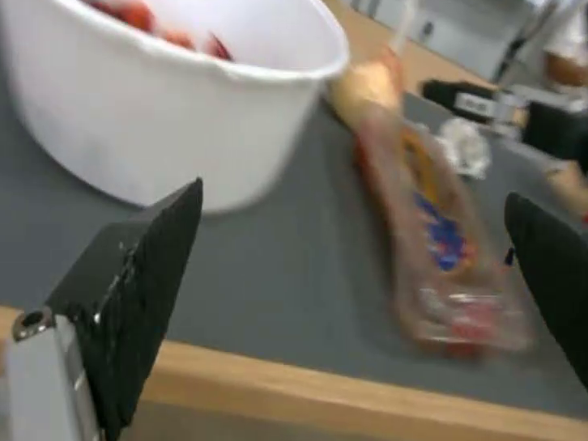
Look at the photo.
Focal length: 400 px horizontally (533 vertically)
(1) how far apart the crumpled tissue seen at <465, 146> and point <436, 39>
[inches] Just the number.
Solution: 115.6
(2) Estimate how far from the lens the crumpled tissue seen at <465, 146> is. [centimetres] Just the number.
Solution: 45.2
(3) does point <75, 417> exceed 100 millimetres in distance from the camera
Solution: No
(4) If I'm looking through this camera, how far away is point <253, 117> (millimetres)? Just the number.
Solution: 235
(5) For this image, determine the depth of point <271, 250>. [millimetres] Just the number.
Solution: 274
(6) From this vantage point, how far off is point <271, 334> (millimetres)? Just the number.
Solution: 232
